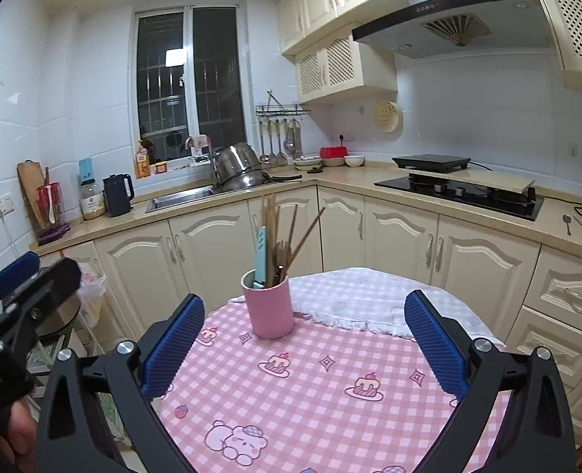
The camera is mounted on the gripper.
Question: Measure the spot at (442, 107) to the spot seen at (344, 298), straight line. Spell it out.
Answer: one hundred twenty-seven centimetres

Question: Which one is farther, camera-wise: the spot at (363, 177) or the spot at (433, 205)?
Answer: the spot at (363, 177)

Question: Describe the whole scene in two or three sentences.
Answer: This is a kitchen with cream cabinets, a wood-toned counter, and a window above the sink. In front is a table covered by a pink checked cloth with cake designs and a pale ruffled cloth, with a pink container of utensils on it. Black and blue gripper fingers reach in from the bottom of the view.

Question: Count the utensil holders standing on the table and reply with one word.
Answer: One

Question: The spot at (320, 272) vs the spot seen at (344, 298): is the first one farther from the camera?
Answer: yes

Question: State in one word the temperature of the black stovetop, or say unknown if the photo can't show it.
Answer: Unknown

